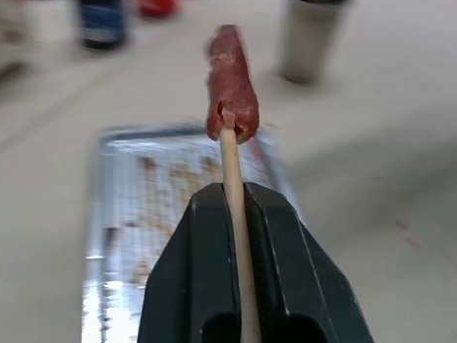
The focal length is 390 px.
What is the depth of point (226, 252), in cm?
6.7
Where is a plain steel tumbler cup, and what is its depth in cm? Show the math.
Pixel: (313, 28)
Opposite edges: (283, 29), (335, 36)
Span in the image = sqrt((335 - 283)^2 + (36 - 29)^2) = 52 px
Physical span ≈ 4.8 cm
Distance = focal length * physical span / span in the image = 390 * 4.8 / 52 = 36.0 cm
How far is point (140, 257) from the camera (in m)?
0.222
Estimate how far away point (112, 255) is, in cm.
22.3
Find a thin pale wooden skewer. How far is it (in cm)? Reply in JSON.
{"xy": [231, 189], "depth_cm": 9.2}
